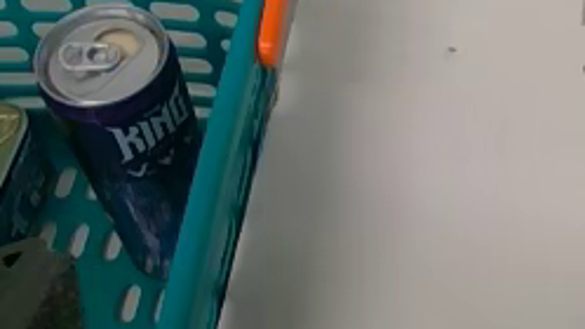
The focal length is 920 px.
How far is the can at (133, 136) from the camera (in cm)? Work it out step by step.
Real size ≈ 5.3 cm
Opposite edges: (80, 164), (191, 108)
Apparent size = √((191 − 80)² + (164 − 108)²) = 124 px
Depth = focal length × real size / apparent size = 920 × 5.3 / 124 = 39.3 cm
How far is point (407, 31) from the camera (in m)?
0.398
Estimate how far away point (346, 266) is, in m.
0.337
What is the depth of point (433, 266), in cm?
33.7
